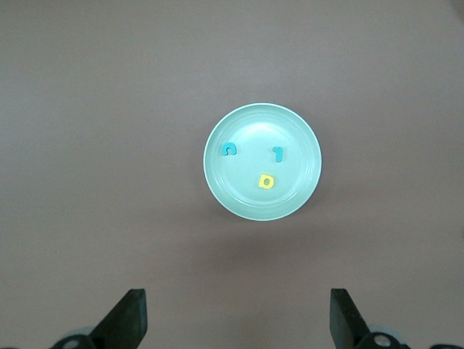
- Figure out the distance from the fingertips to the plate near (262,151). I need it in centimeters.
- 38.9 centimeters away.
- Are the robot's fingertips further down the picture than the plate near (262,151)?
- Yes.
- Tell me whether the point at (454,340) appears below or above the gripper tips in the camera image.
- In the camera image, the point at (454,340) is below the gripper tips.
